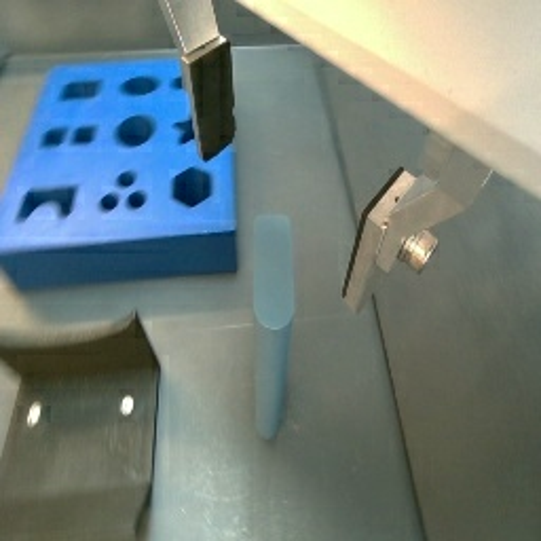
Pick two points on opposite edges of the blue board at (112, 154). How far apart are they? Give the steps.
True size: about 23.1 cm
Endpoints: (105, 64), (123, 277)
Size in the image = sqrt((123 - 105)^2 + (277 - 64)^2) = 214 px
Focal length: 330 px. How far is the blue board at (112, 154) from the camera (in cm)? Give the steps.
Depth = focal length * true size / size in the image = 330 * 23.1 / 214 = 35.6 cm
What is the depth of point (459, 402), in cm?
24.4
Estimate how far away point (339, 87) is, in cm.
45.9
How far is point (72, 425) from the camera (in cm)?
26.9
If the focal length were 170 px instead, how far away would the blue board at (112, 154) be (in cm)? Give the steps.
Depth = focal length * true size / size in the image = 170 * 23.1 / 214 = 18.4 cm
